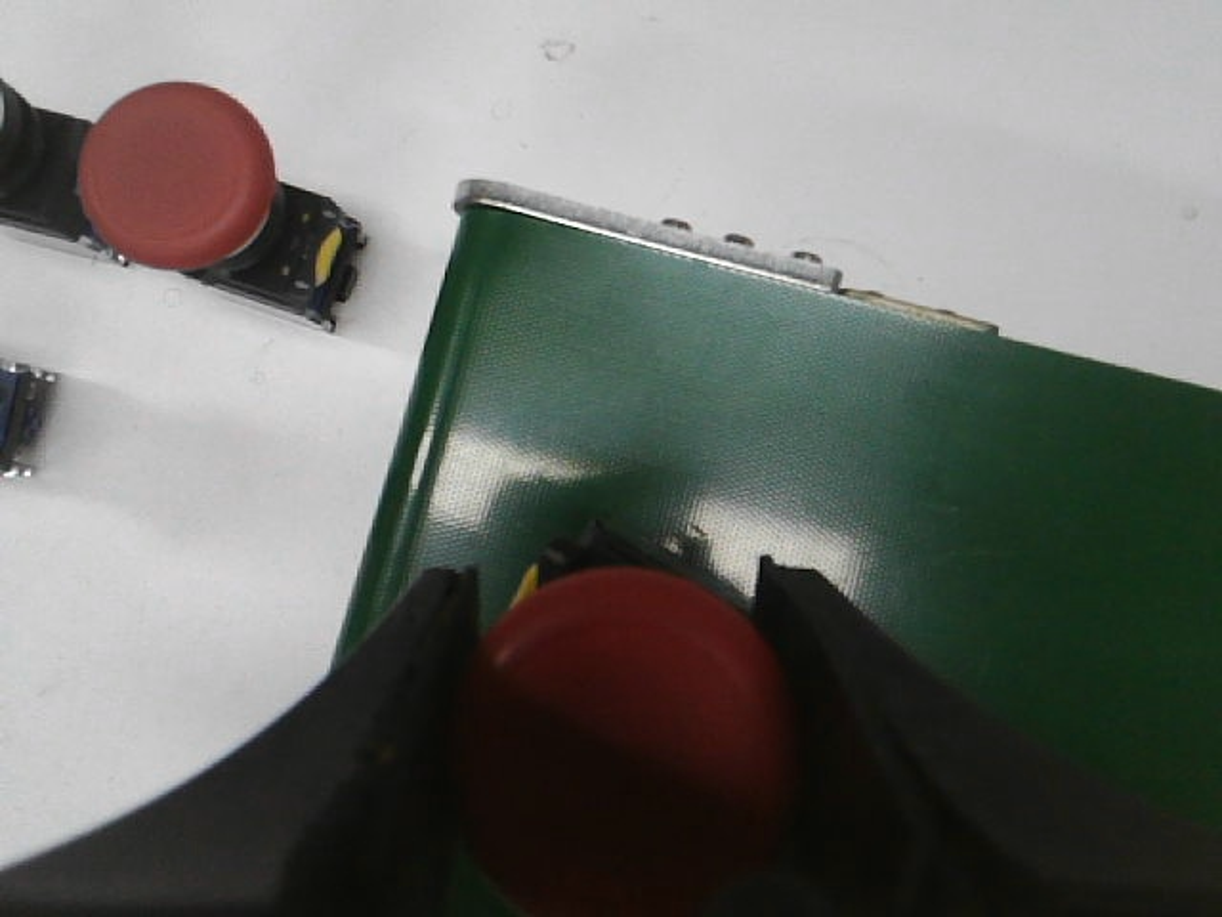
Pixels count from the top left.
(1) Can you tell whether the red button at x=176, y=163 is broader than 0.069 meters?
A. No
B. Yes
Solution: A. No
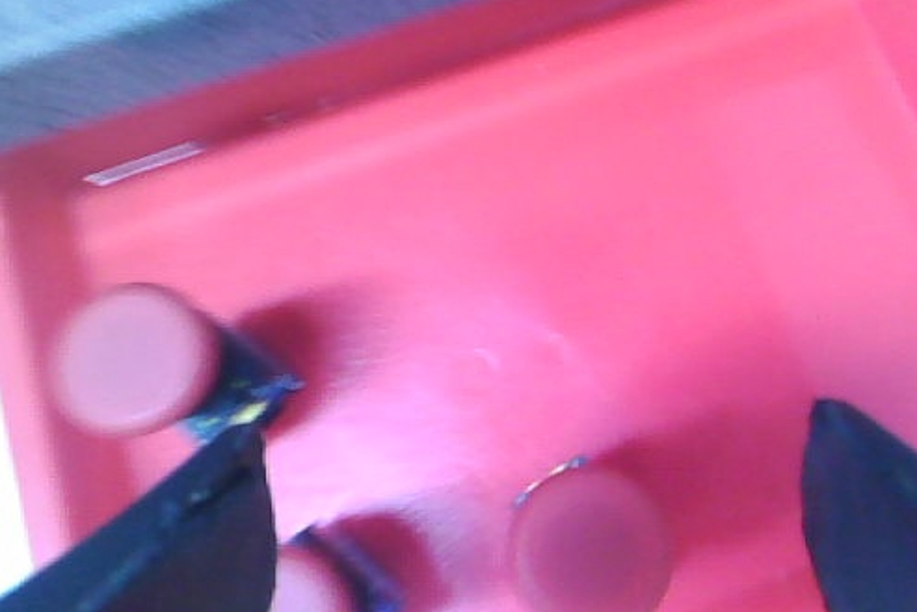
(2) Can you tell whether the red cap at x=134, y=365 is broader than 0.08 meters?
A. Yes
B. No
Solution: B. No
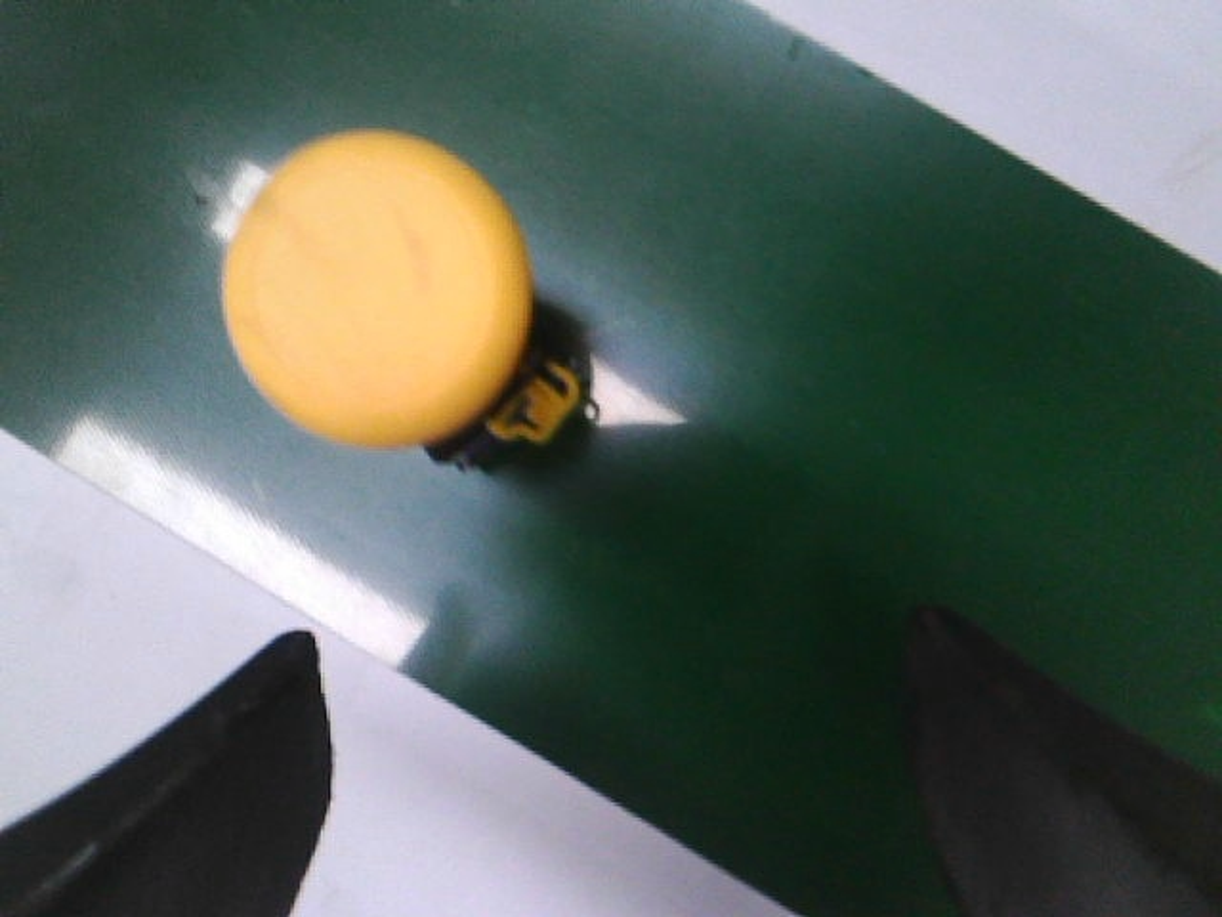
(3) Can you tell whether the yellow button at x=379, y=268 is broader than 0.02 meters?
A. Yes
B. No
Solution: A. Yes
